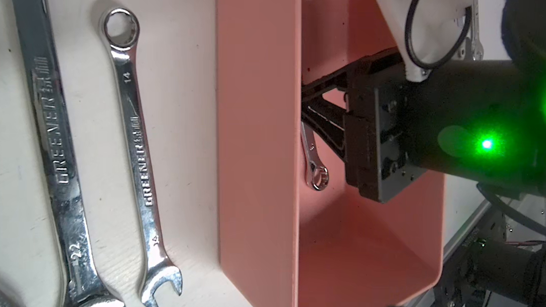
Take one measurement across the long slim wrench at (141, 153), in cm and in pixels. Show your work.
Actual size: about 16.2 cm
Opposite edges: (120, 7), (160, 284)
Apparent size = sqrt((160 - 120)^2 + (284 - 7)^2) = 280 px
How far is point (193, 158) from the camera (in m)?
0.228
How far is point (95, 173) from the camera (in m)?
0.194
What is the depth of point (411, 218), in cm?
25.7
